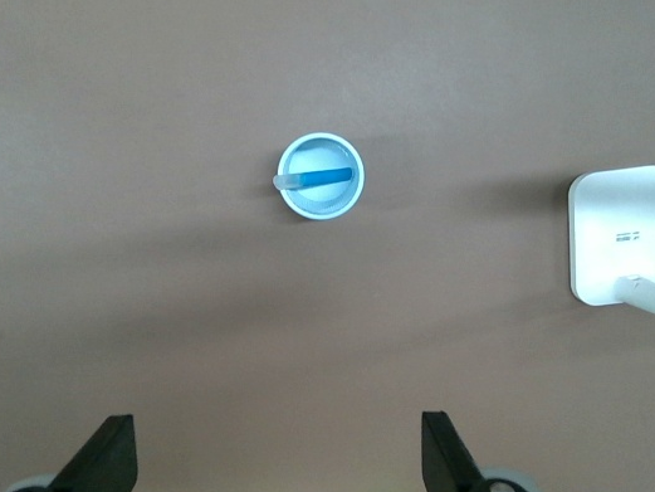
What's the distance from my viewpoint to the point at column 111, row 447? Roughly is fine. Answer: 13 centimetres.
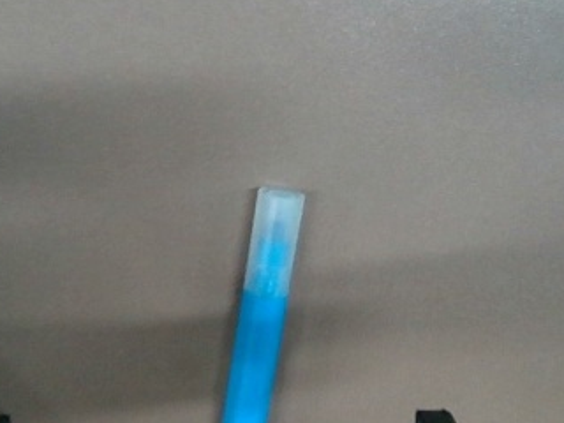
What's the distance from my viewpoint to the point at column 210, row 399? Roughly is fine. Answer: 25 centimetres.
